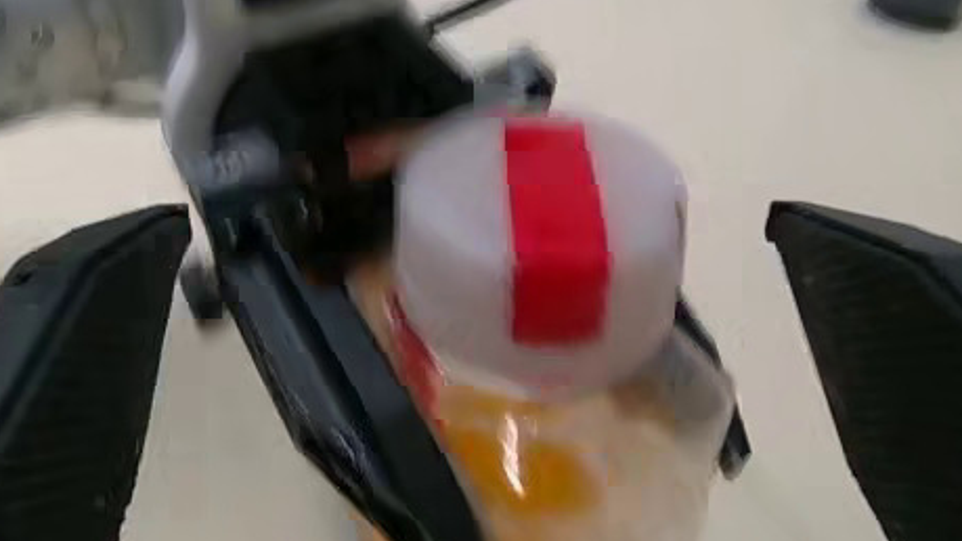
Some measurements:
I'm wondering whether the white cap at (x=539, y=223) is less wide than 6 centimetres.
yes
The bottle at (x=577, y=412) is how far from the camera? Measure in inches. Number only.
5
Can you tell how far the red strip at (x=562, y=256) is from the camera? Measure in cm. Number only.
10
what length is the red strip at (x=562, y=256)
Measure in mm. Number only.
32
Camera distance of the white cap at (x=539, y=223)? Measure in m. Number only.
0.10
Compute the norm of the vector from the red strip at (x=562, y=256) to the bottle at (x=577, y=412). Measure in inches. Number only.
1
